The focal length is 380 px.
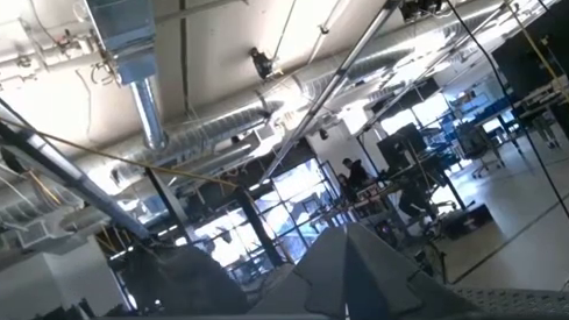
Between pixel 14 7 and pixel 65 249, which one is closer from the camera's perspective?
pixel 14 7

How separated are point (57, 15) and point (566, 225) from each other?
160.48 inches

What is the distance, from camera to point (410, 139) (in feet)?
15.028

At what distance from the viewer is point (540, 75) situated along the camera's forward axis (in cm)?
236.3

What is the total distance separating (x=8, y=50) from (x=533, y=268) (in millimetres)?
3929

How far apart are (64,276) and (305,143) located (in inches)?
140.75

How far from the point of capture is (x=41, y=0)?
2447 mm

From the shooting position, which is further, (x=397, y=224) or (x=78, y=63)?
(x=397, y=224)

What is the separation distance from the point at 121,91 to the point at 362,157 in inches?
119.56

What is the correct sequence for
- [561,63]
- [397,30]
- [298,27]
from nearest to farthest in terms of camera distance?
[561,63], [298,27], [397,30]

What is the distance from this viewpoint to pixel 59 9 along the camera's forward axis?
8.419 feet

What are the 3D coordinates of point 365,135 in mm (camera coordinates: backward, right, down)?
(-5190, 1141, -335)

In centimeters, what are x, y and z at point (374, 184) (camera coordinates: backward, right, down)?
(-495.5, 120.4, 32.9)

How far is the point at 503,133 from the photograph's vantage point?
4651 millimetres

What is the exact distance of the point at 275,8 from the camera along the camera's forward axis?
3.721 metres

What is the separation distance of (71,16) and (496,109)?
468.5 centimetres

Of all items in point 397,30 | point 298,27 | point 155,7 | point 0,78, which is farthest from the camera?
point 397,30

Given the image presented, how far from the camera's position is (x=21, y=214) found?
14.132 ft

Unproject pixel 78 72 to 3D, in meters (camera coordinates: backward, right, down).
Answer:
(-3.174, -1.652, -0.701)

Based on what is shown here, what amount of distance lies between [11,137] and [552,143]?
5389 millimetres

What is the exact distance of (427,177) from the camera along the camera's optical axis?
445.7cm

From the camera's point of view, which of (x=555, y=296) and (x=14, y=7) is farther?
(x=14, y=7)

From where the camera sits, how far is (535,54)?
2339 millimetres
